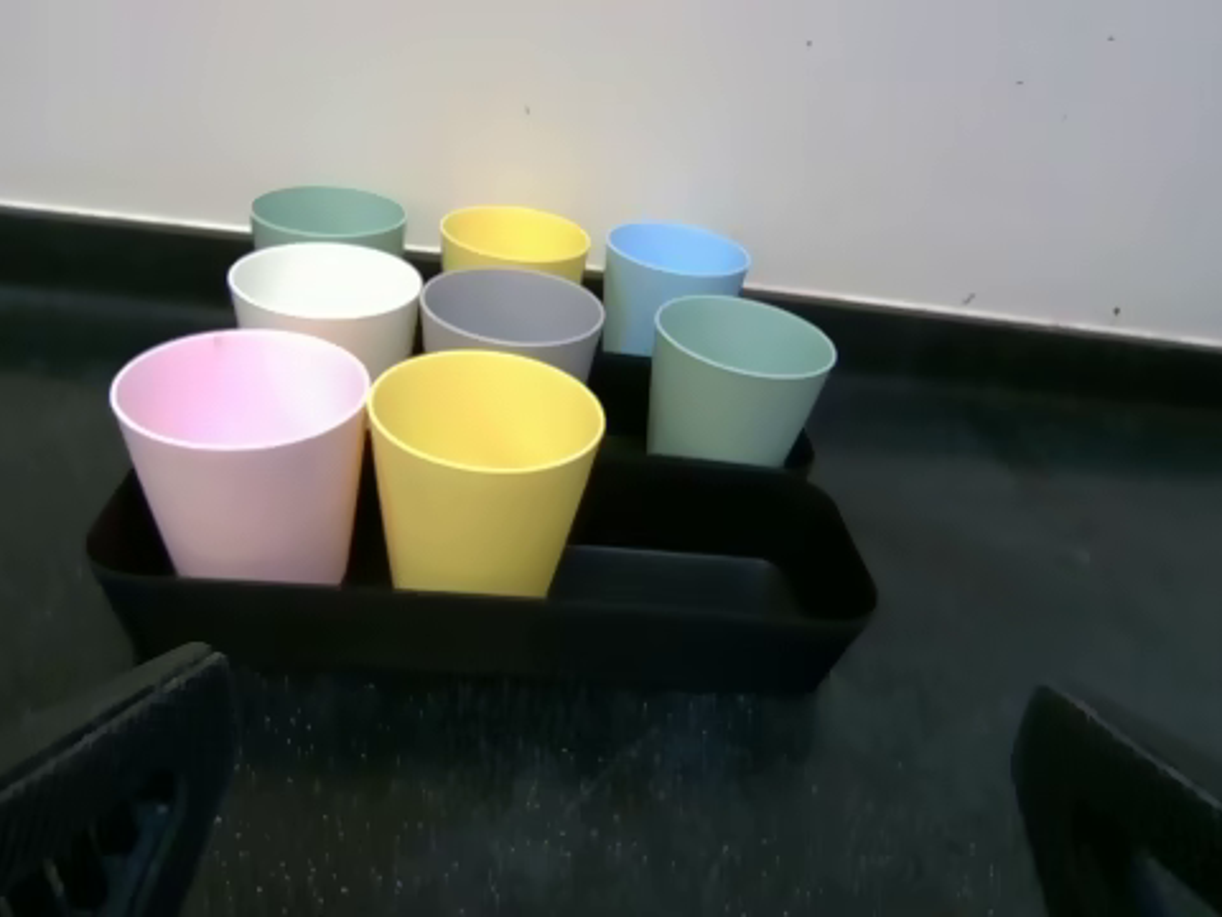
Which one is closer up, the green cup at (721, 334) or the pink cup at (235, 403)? the pink cup
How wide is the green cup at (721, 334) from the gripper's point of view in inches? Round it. ~3in
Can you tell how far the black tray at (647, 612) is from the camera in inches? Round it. ~10in
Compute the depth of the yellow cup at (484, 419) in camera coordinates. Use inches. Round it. ~12in
